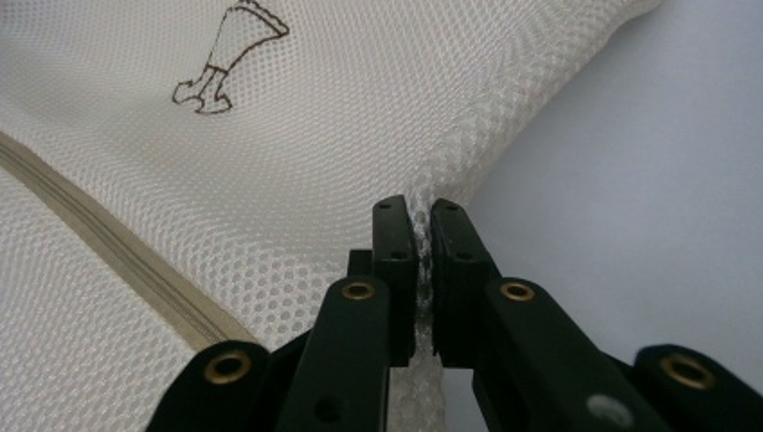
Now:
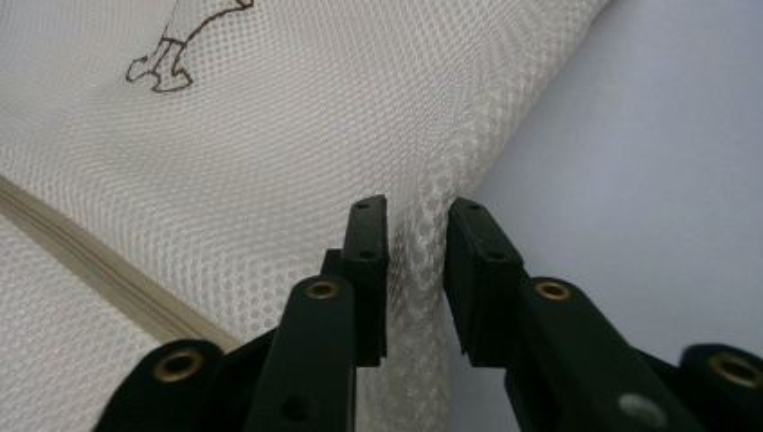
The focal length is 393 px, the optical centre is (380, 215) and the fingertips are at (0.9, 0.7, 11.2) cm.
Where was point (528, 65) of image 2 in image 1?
[536, 66]
